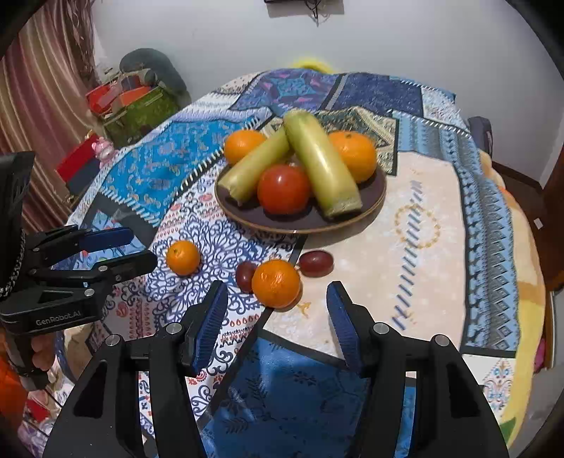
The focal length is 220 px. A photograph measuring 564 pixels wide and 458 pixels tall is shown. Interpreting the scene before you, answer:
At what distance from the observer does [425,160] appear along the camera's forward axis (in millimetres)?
245

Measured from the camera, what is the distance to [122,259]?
13.0cm

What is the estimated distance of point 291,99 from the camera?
16.33 inches

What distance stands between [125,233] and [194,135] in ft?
0.828

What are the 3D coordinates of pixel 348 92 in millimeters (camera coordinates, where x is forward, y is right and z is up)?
(404, 166, 322)

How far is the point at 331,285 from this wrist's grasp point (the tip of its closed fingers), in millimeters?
34

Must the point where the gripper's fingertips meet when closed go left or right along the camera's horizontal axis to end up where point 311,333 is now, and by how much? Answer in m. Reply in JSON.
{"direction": "right", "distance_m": 0.026}

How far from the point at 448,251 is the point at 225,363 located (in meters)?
0.220

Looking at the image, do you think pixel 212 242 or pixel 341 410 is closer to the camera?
pixel 341 410

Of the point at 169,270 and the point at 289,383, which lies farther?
the point at 169,270

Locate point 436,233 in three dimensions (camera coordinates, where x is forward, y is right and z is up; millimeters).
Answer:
(176, 162, 1)

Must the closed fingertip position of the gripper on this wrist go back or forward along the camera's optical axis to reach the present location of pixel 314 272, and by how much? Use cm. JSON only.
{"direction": "forward", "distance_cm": 3.9}

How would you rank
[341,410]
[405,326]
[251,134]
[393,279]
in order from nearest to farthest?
[341,410] → [405,326] → [393,279] → [251,134]

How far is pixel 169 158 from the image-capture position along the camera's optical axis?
0.313 meters

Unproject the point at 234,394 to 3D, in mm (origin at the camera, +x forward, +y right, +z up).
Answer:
(122, -29, -115)

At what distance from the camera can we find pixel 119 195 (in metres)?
0.294

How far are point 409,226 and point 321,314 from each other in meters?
0.126

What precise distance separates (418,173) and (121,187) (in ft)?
1.475

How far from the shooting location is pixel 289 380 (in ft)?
0.416

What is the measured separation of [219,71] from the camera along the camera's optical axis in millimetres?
1103

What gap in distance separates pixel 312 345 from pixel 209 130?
39.6cm

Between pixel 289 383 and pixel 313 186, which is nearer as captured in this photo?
pixel 289 383

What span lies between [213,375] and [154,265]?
0.097 metres

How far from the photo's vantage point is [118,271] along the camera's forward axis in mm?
124

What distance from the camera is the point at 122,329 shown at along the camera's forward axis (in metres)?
0.158

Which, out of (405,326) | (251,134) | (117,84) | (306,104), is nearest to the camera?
(405,326)

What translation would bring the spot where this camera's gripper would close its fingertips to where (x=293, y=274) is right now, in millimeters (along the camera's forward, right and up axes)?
(26, 12, 7)
